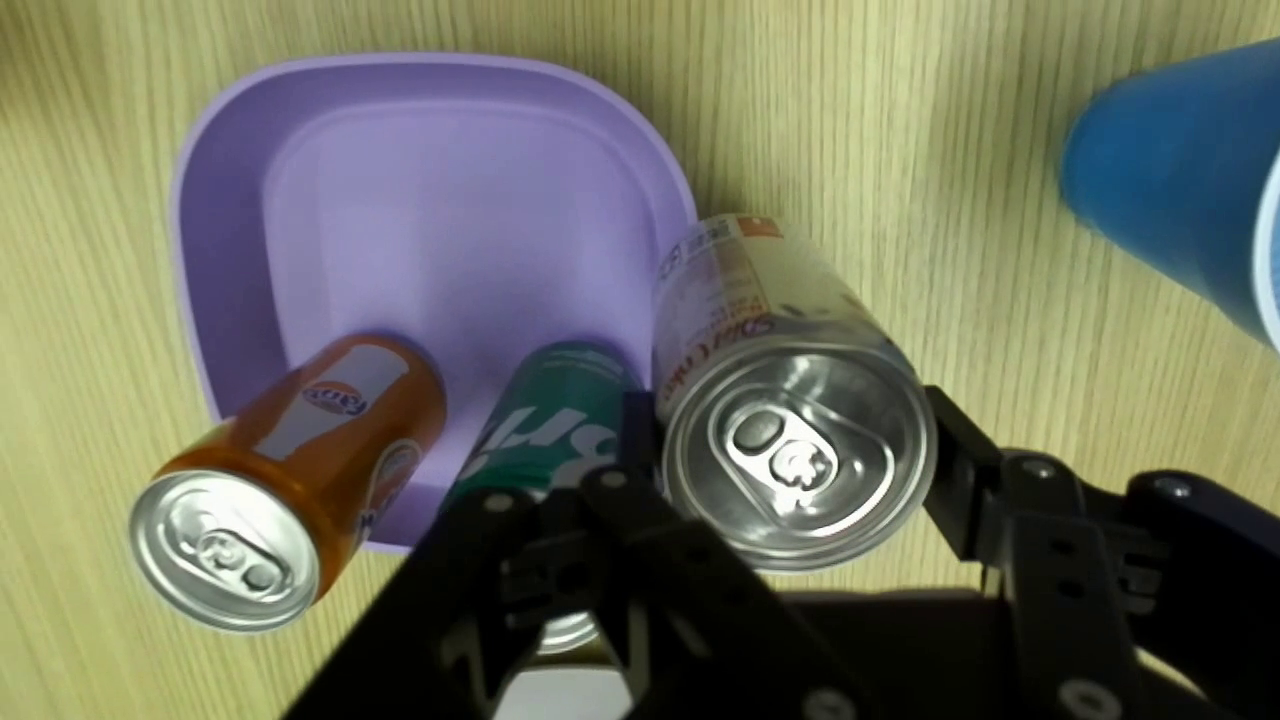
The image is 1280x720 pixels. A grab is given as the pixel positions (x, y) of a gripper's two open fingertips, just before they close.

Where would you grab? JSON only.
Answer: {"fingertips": [[182, 409], [379, 572]]}

